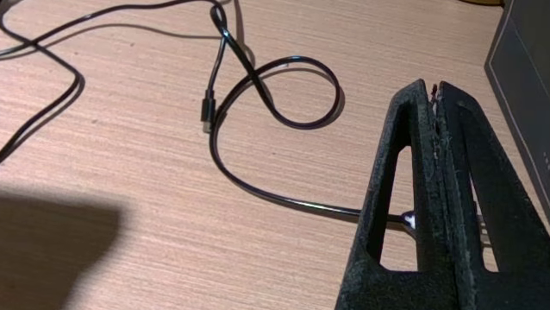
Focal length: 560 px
**depth from camera for the surface at (444, 4)**
19.3 inches

**What is the depth value of the surface at (55, 179)?**
14.3 inches

**Taking 6.4 inches as the threshold, is the surface at (141, 269) beyond it from the camera?**
Yes

**The surface at (309, 200) is less than 6 inches from camera, true?**
No

